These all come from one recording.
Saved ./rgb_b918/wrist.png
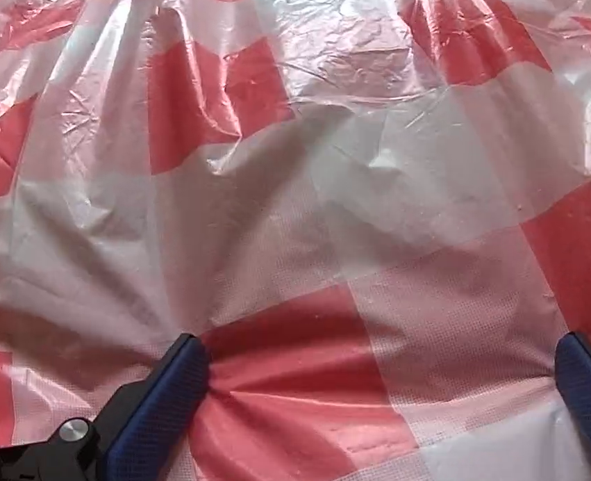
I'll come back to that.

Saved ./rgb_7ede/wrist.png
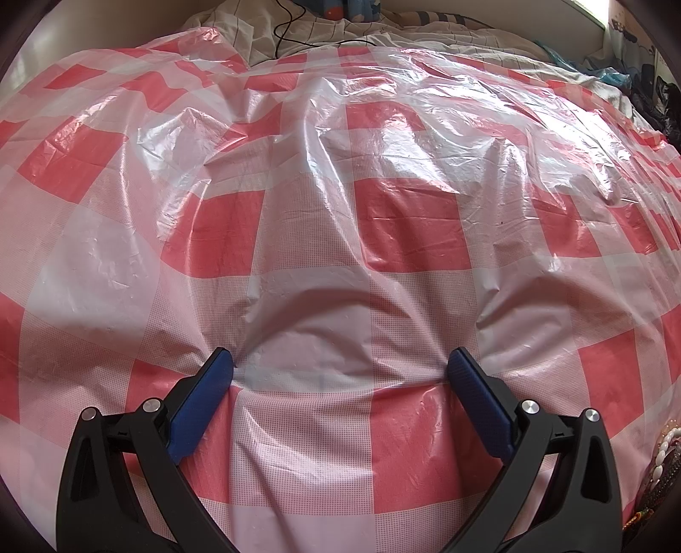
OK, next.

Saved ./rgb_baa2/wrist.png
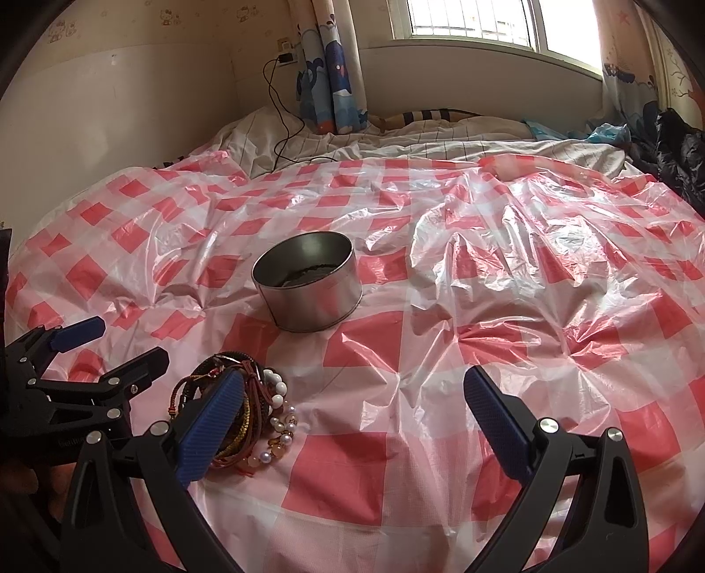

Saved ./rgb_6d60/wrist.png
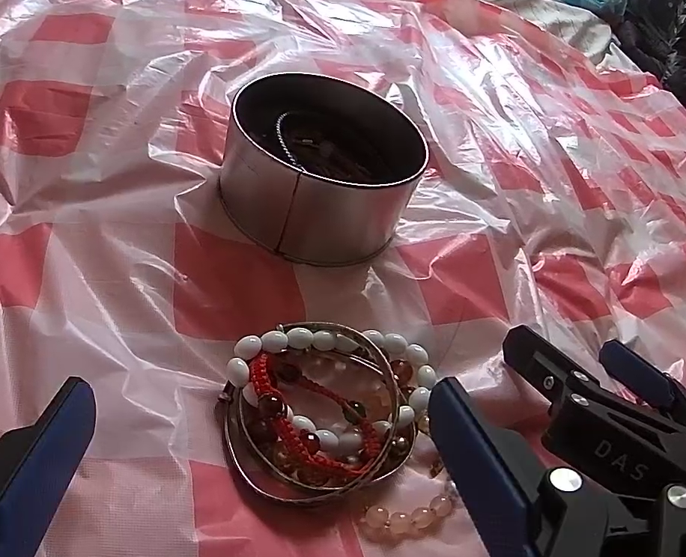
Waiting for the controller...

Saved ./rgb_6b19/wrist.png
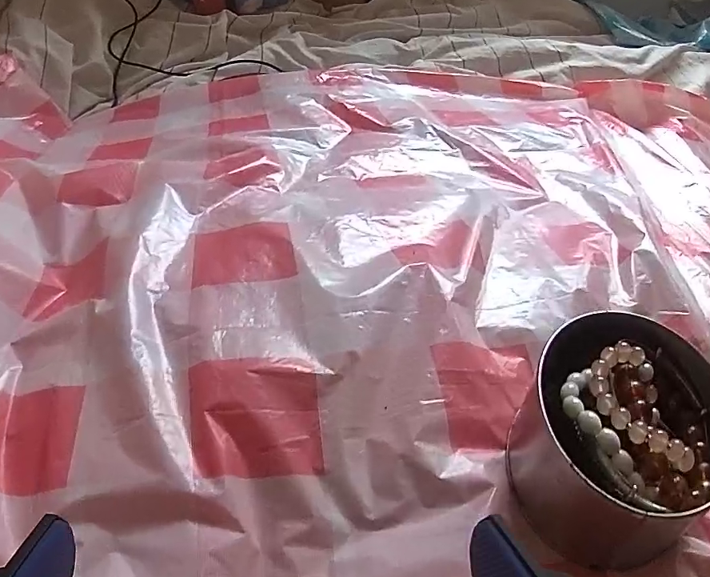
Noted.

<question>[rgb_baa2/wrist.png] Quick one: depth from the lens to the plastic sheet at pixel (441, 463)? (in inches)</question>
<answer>It's about 4.7 in away.</answer>
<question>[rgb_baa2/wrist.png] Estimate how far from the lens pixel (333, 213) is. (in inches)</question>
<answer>Depth: 16.9 in.</answer>
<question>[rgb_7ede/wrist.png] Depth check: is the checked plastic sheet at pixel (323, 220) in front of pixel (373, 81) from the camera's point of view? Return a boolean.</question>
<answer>true</answer>
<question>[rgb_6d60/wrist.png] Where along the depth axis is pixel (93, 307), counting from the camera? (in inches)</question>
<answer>It's roughly 6.2 in from the lens.</answer>
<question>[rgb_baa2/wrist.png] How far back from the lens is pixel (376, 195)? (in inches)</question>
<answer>18.6 in or so.</answer>
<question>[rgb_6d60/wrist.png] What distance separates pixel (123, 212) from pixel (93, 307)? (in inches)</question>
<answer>Just about 2.2 in.</answer>
